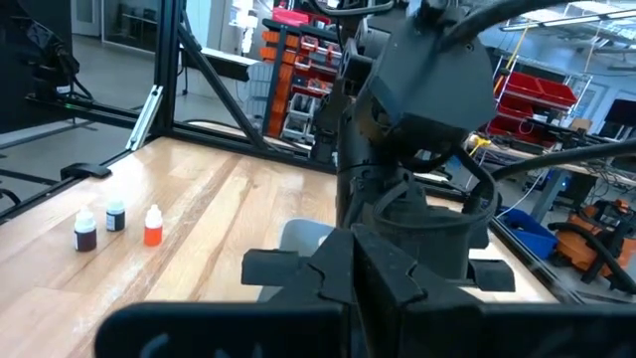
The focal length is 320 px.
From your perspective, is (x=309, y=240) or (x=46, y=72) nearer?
(x=309, y=240)

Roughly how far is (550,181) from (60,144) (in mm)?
3900

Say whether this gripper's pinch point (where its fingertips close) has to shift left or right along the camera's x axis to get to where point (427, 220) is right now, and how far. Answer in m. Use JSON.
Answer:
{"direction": "right", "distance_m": 0.045}

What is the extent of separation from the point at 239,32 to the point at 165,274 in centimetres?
443.1

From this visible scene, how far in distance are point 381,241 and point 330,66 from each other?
224.2 cm

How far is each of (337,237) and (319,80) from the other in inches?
89.25

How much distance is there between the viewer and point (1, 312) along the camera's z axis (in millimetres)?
259

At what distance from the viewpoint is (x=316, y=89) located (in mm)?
2253

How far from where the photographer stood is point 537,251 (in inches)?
92.94

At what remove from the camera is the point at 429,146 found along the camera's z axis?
0.583 feet

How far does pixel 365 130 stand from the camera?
192 millimetres

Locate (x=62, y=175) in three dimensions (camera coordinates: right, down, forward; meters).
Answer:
(-0.379, -0.008, 0.468)

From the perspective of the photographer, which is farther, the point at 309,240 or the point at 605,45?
the point at 605,45

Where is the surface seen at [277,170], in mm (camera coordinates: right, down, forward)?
(-89, -22, 679)

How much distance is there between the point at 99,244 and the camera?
13.99 inches

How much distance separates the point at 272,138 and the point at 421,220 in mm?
699

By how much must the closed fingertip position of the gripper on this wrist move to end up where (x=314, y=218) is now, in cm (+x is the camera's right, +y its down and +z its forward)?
(-1.9, 4.2, 41.9)

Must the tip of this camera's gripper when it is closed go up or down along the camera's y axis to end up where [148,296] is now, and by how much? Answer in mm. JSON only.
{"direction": "down", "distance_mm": 93}

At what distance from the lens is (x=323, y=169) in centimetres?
73.0

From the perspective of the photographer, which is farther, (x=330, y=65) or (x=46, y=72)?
(x=330, y=65)

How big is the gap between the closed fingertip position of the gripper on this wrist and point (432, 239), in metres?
0.070

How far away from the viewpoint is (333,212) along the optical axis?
0.562 meters

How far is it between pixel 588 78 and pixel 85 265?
18.688 ft

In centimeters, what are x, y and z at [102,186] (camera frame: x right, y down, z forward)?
(-31.5, 0.8, 46.4)

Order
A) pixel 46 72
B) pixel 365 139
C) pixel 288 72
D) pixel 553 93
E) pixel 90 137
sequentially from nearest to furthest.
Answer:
pixel 365 139, pixel 46 72, pixel 288 72, pixel 90 137, pixel 553 93

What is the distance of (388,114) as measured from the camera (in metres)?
0.164

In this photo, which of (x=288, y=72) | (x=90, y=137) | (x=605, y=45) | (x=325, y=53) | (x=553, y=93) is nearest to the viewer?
(x=325, y=53)
